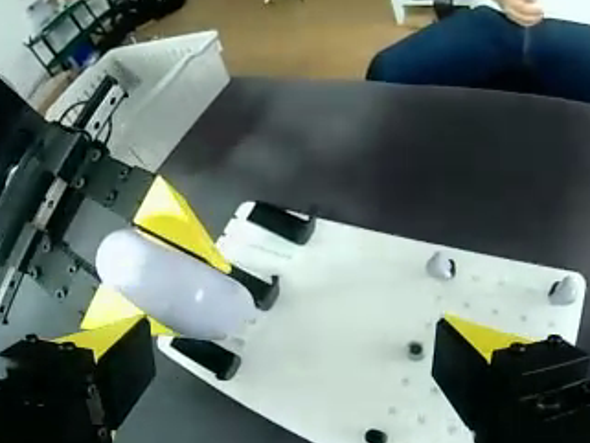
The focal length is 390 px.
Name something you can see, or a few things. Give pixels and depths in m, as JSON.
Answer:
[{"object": "case", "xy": [175, 282], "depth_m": 0.117}]

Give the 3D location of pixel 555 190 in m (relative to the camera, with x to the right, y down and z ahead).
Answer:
(0.203, -0.020, 0.255)

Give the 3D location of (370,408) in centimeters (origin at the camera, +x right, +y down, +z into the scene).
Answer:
(4.6, 11.9, 22.2)

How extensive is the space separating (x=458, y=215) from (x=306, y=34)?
213.3 centimetres

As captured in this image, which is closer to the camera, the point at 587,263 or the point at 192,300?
the point at 192,300

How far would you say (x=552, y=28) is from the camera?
2.066 ft

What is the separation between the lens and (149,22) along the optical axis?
12.043ft

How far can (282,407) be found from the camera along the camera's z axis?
0.244 meters

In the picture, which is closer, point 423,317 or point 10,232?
point 10,232

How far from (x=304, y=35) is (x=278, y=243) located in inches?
82.46

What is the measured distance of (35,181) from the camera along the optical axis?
0.152 meters

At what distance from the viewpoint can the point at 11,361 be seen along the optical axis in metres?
0.061

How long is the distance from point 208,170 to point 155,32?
3.689 metres

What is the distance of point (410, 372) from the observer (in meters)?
0.225

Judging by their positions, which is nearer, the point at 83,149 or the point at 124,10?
the point at 83,149

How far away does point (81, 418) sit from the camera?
62 millimetres

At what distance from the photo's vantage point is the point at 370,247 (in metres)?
0.290

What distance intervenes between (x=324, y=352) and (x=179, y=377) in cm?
12.7
